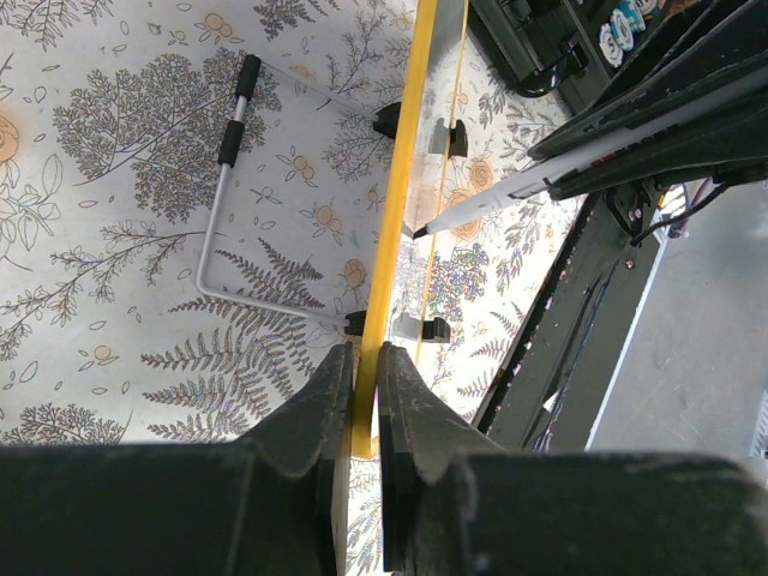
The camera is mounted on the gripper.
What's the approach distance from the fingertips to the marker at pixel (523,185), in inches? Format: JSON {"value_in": 2.6}
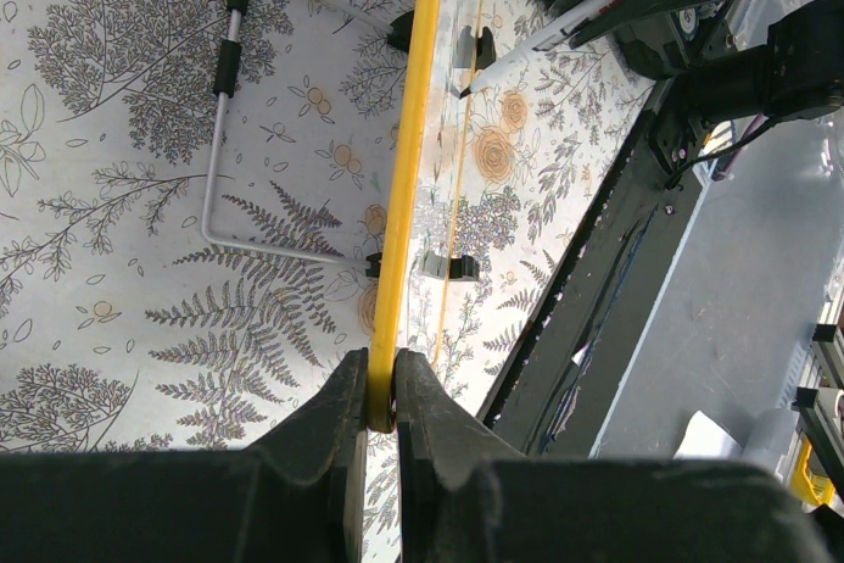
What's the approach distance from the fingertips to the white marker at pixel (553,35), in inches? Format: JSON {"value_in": 6.0}
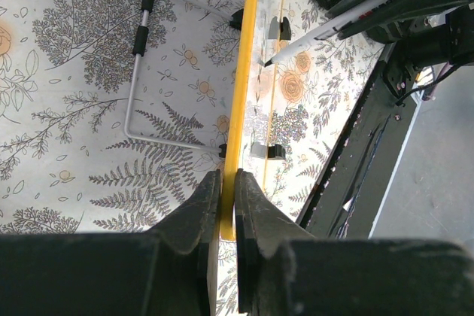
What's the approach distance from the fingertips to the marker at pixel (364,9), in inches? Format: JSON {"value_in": 4.2}
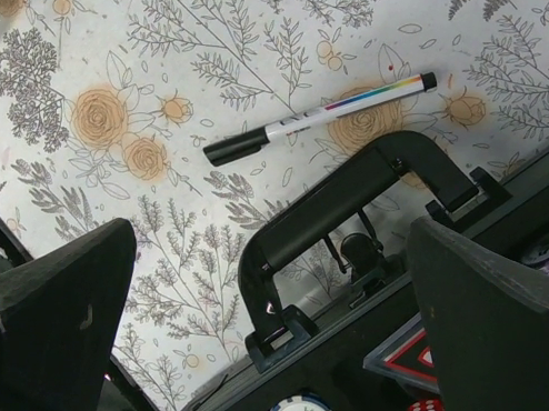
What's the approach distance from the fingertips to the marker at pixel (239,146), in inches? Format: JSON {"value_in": 4.5}
